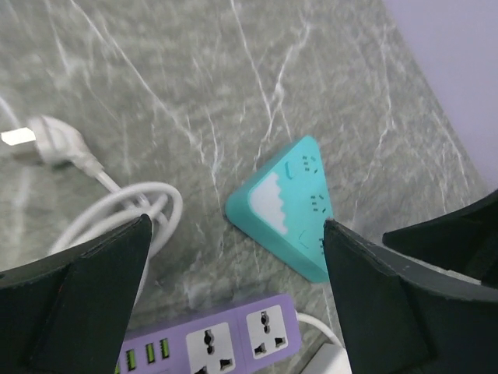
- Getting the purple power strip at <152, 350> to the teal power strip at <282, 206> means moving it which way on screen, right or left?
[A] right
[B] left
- [A]
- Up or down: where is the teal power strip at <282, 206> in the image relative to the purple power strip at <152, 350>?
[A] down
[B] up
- [B]
